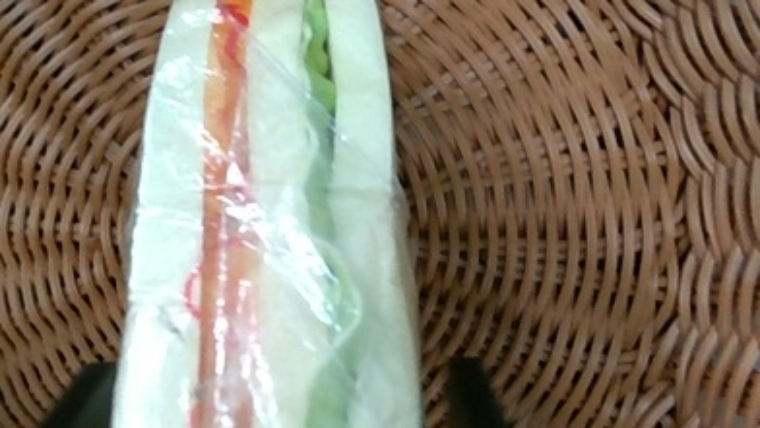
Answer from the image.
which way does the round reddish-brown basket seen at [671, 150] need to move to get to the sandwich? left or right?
left
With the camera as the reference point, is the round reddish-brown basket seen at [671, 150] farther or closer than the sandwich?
farther
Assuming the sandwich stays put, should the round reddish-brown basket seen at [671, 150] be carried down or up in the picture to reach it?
down
